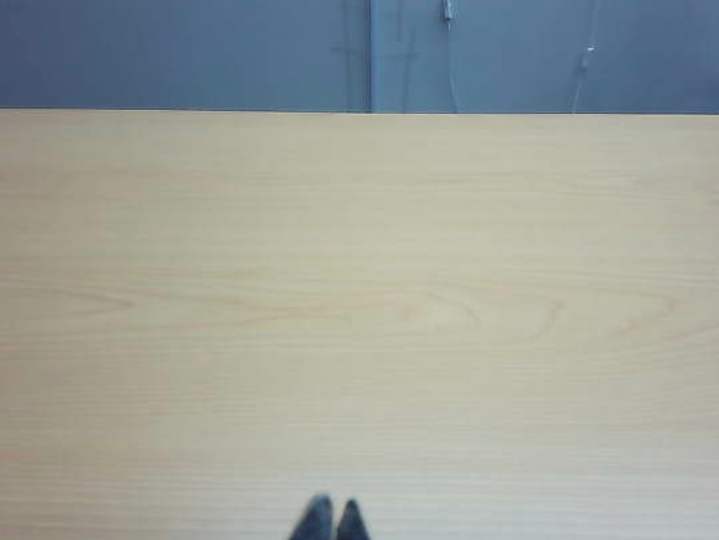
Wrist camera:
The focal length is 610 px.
the point at (364,429) range from camera - 301 mm
the point at (359,385) range from camera - 328 mm
the point at (599,79) range from camera - 1222 mm
the point at (360,382) range from camera - 330 mm
the point at (237,276) range from camera - 425 mm
the point at (315,7) range from camera - 1189 mm
line length the point at (315,7) to the point at (360,382) - 1032 mm
